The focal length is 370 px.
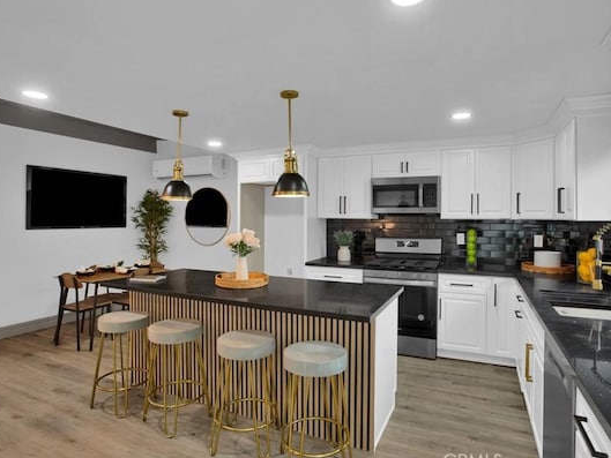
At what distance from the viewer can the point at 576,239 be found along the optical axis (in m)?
3.58

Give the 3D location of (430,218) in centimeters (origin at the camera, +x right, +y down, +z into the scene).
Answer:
(151, -13, 440)

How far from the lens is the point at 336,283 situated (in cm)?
299

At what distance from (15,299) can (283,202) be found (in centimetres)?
347

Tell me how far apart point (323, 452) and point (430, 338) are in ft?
6.26

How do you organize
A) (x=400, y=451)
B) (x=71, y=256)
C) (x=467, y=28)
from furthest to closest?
(x=71, y=256) > (x=400, y=451) > (x=467, y=28)

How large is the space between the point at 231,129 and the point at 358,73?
1.77 m

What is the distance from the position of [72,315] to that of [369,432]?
464 centimetres

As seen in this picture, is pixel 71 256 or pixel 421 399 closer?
pixel 421 399

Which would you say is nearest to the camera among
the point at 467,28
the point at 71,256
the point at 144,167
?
the point at 467,28

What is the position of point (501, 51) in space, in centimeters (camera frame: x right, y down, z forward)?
(105, -95, 192)

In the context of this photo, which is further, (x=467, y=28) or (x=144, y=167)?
(x=144, y=167)

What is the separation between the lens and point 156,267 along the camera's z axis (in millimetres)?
5056

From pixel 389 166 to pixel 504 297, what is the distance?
1.85 metres

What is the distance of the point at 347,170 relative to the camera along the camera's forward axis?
178 inches

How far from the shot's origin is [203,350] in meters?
2.90

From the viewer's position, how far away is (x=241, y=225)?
4.70 meters

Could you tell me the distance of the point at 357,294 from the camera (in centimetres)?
254

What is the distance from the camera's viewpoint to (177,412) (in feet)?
8.40

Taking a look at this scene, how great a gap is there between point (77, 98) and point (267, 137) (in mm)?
1755

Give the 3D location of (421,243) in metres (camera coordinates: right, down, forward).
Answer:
(1.40, 0.18, 4.41)

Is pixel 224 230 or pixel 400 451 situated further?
pixel 224 230

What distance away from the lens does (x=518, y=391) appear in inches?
119
